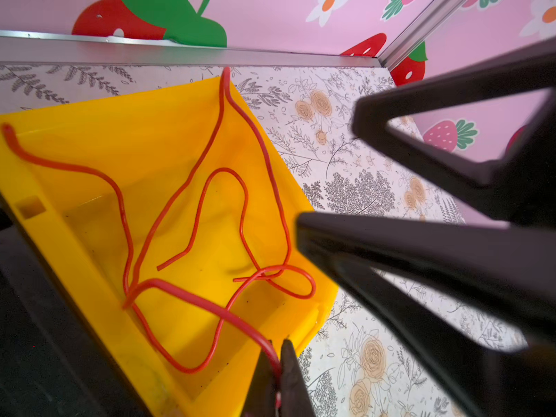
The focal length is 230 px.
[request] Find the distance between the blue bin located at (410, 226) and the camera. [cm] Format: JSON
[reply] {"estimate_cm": null}
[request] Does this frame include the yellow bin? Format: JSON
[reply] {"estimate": true}
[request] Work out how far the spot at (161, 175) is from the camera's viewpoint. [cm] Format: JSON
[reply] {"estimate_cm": 18.0}
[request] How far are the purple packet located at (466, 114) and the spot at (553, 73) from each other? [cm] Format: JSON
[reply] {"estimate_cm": null}
